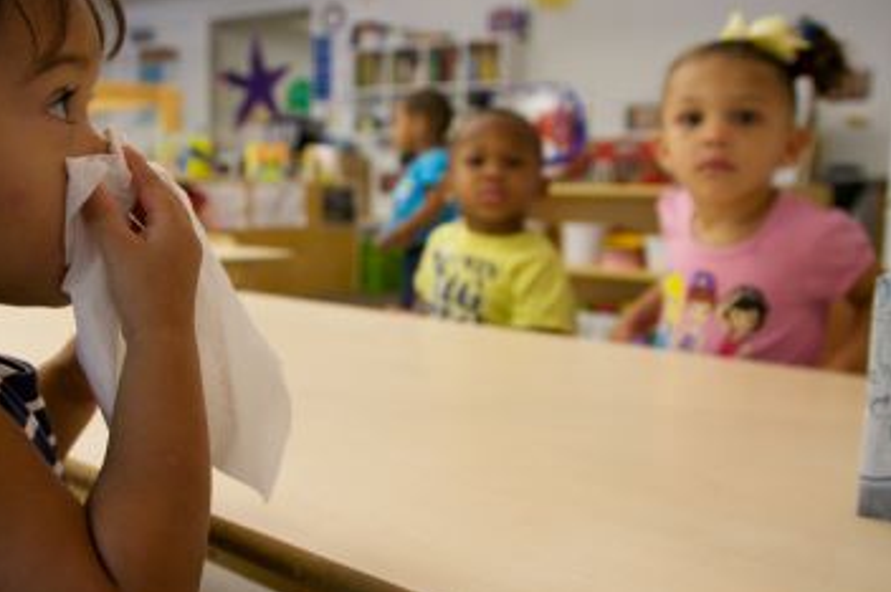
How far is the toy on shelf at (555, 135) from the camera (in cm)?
324.8
